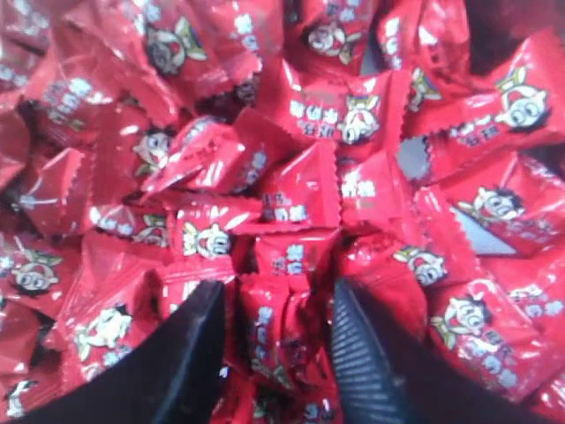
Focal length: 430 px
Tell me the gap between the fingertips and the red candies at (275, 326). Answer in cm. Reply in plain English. The fingertips are 0.9 cm from the red candies at (275, 326).
